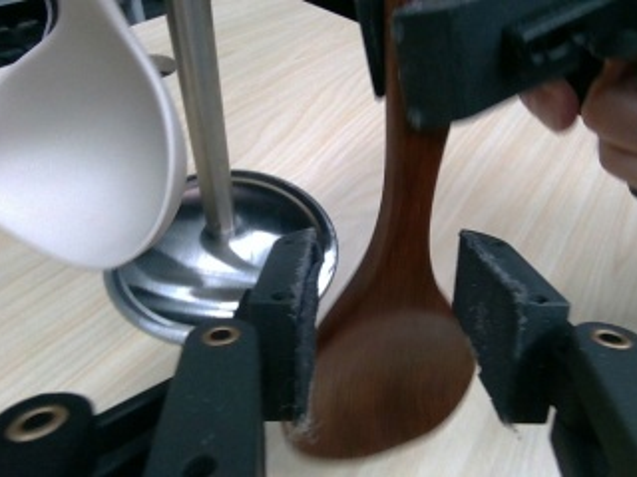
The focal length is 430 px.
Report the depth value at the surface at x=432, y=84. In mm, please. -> 83 mm
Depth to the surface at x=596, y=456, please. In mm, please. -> 60 mm
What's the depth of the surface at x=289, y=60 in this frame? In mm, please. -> 470 mm
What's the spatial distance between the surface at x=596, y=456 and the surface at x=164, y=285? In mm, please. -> 244 mm
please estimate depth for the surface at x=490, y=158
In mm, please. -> 382 mm
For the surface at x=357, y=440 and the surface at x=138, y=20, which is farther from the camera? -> the surface at x=138, y=20
